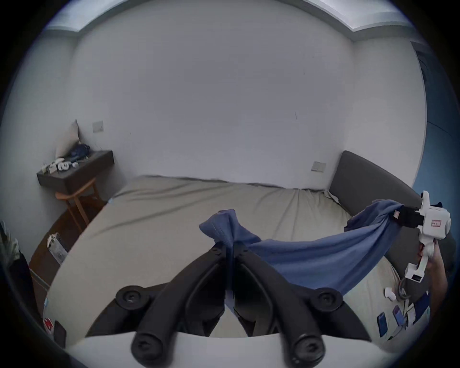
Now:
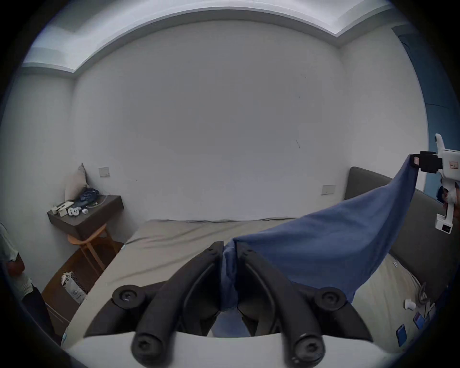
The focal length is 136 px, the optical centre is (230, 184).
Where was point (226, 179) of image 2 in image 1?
[220, 138]
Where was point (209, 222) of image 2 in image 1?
[198, 180]
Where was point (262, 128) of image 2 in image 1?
[263, 94]
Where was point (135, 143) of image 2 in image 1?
[133, 97]
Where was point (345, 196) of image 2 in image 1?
[334, 176]
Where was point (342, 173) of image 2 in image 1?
[333, 154]
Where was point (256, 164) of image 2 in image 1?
[252, 127]
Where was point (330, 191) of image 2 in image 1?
[320, 169]
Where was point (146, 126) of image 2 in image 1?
[148, 81]
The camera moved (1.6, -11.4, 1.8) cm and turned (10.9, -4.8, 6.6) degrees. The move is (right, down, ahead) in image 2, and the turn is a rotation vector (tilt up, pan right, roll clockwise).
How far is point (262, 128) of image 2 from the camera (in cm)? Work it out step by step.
Match in image 1: (263, 94)
Lens distortion: too large to triangulate
Depth ≈ 92.8 cm
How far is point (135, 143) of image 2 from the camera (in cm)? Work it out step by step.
Match in image 1: (133, 97)
Lens distortion: too large to triangulate
Depth ≈ 92.8 cm
